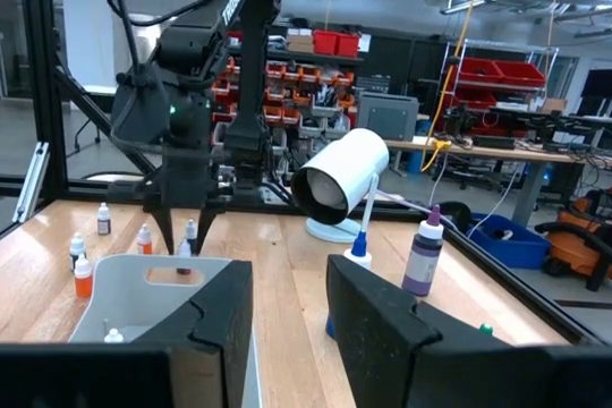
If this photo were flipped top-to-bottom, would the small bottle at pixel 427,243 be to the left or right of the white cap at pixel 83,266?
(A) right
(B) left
(A) right
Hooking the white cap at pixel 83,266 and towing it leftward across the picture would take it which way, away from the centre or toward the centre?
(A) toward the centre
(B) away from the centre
(B) away from the centre
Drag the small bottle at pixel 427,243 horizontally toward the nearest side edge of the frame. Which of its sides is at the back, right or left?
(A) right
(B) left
(B) left
